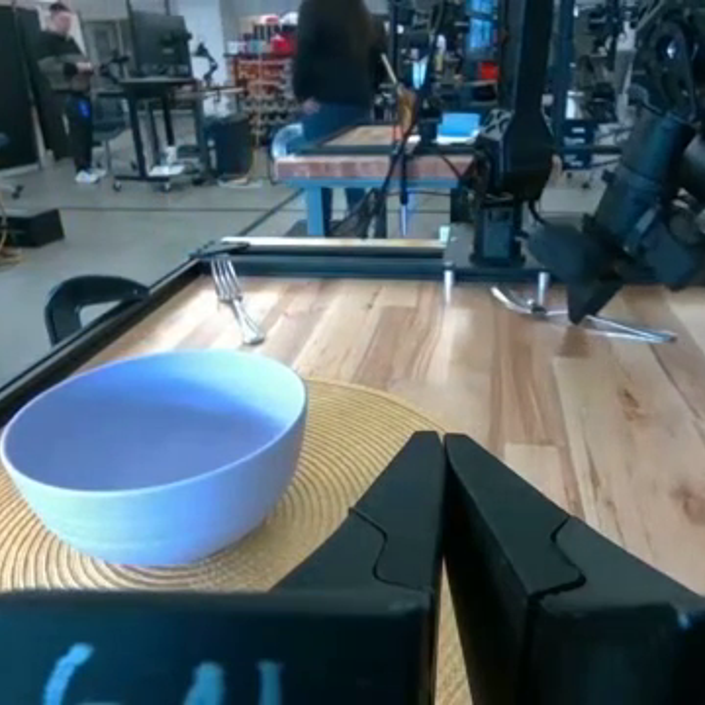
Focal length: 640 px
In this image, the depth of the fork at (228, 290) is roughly 77.3 cm.
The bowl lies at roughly 39.7 cm from the camera.
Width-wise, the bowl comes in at 14.3 cm.
